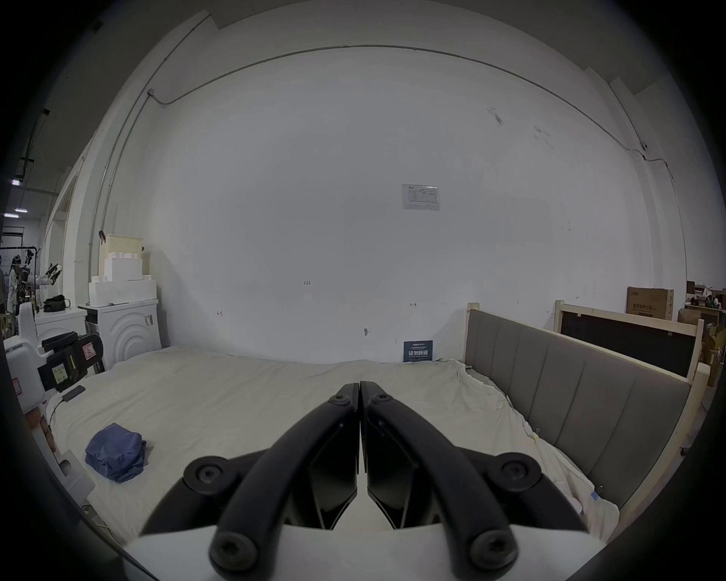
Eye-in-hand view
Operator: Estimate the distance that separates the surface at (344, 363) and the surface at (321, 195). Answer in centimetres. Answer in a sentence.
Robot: A string stretched from the surface at (344, 363) to the surface at (321, 195) would measure 99 cm.
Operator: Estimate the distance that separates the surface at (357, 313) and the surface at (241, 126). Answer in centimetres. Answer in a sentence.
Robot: A string stretched from the surface at (357, 313) to the surface at (241, 126) would measure 167 cm.
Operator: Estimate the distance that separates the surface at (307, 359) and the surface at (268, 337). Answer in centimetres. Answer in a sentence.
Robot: A string stretched from the surface at (307, 359) to the surface at (268, 337) would measure 28 cm.
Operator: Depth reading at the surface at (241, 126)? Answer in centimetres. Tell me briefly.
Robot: The camera depth at the surface at (241, 126) is 116 cm.
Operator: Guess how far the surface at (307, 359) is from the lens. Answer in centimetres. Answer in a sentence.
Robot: Judging by eye, the surface at (307, 359) is 123 cm from the camera.
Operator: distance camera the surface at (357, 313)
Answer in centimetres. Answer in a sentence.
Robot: The range from the camera to the surface at (357, 313) is 122 cm.
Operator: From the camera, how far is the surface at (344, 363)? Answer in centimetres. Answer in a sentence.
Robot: The distance from the camera to the surface at (344, 363) is 116 cm.
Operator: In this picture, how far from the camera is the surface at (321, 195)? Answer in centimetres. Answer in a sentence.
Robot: Relative to the camera, the surface at (321, 195) sits at a depth of 119 cm.
